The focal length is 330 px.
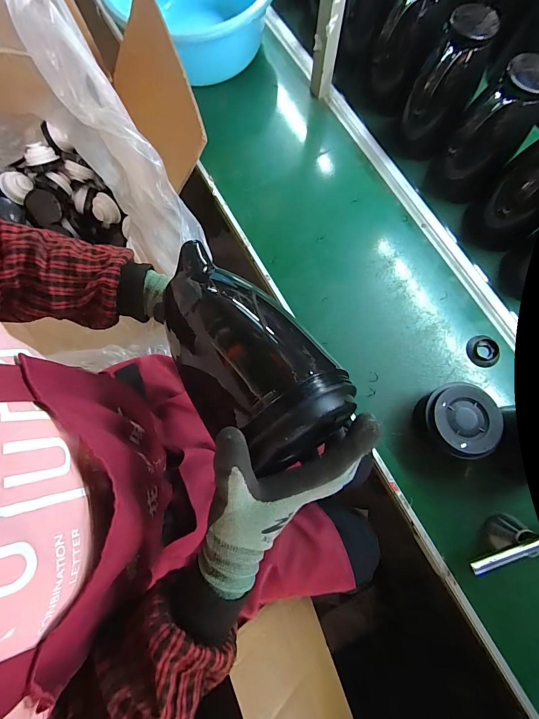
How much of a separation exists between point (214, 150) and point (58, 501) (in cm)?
78.3

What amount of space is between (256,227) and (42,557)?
0.651m

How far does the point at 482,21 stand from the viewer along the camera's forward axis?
58.8 centimetres

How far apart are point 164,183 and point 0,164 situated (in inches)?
18.68

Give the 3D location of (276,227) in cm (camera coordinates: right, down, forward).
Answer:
(1.6, -27.8, 69.7)

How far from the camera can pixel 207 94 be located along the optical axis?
2.591 feet

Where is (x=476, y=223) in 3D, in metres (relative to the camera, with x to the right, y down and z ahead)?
(0.443, -0.291, 0.706)

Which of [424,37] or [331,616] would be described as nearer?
[424,37]

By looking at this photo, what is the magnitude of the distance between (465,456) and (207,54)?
0.922 meters

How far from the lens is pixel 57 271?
0.358 metres

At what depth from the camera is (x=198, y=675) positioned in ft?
0.864

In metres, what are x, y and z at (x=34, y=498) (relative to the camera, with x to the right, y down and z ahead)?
(-0.138, 0.081, 0.194)

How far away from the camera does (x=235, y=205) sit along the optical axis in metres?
0.707

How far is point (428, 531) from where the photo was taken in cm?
55.0

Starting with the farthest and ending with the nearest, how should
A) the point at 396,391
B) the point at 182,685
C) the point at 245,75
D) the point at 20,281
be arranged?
the point at 245,75 → the point at 396,391 → the point at 20,281 → the point at 182,685

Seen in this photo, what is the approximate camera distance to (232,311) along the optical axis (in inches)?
12.49

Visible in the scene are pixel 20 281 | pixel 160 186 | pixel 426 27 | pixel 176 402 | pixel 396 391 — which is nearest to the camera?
pixel 20 281

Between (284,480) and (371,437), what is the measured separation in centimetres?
7.7

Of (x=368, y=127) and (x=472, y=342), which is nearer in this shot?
(x=472, y=342)

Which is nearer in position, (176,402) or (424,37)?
(176,402)

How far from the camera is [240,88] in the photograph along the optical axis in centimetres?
78.4

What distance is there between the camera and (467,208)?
2.343 feet

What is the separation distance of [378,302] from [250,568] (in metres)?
0.530
